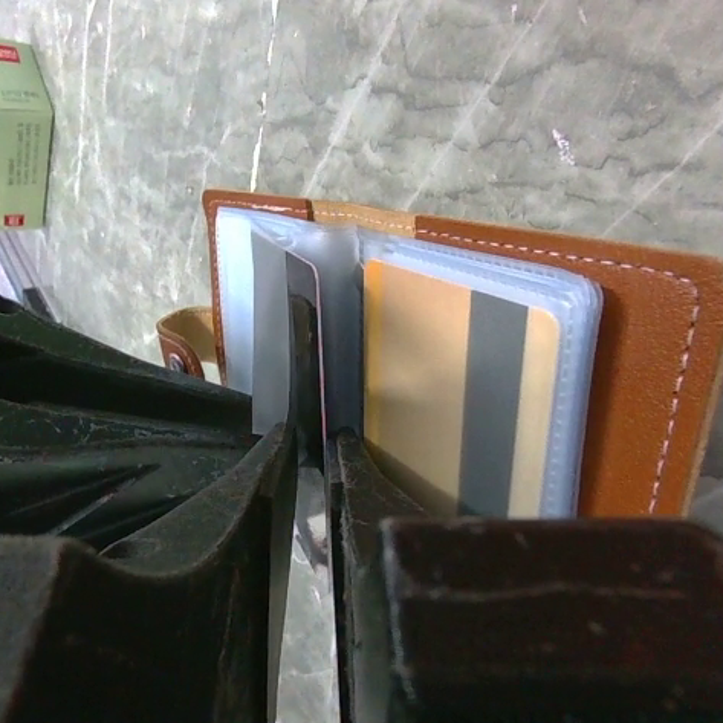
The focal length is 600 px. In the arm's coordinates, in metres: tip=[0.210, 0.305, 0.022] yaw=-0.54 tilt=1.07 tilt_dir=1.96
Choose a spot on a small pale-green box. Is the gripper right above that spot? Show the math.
Small pale-green box: pixel (12, 107)
Going straight down, the gripper lands at: (361, 419)
Gap right in the image ~ -0.290 m
Gap up in the image ~ 0.089 m
Image right, in the arm's axes = (cos(yaw), sin(yaw)) = (cos(-0.54), sin(-0.54)) = (0.858, -0.514)
Image up, in the arm's axes = (-sin(yaw), cos(yaw)) = (0.514, 0.858)
Move = gap right * image right + gap up * image up = -0.290 * (0.858, -0.514) + 0.089 * (0.514, 0.858) = (-0.203, 0.225) m
Goal = tip + move = (0.210, 0.305) + (-0.203, 0.225) = (0.007, 0.530) m
Length of the move = sqrt((-0.203)**2 + 0.225**2) = 0.303 m
Lined up (within 0.02 m)? 0.303 >= 0.02, so no
